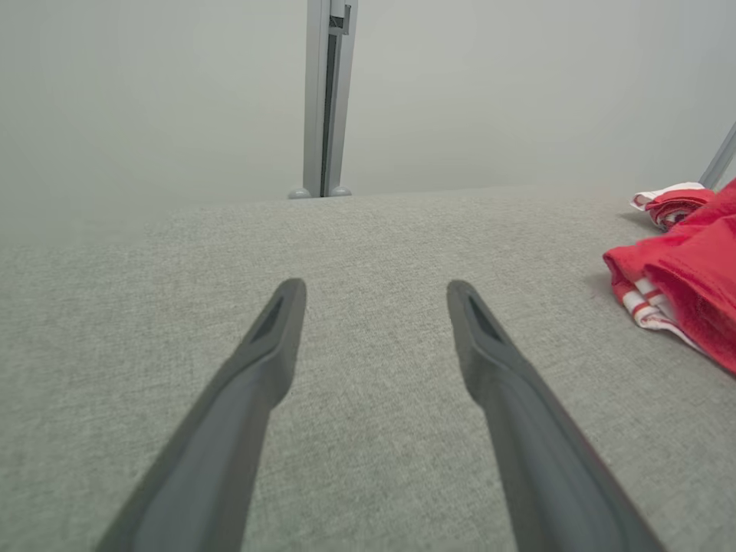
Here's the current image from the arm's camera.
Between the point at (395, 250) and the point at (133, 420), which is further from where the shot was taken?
The point at (395, 250).

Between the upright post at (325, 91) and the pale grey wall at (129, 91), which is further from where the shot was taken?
The upright post.

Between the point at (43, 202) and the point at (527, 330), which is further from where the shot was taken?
The point at (43, 202).

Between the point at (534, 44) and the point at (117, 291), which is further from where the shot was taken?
The point at (534, 44).

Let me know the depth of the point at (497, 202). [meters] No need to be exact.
0.34 m.

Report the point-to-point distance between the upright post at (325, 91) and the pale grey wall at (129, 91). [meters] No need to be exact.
0.25 m.

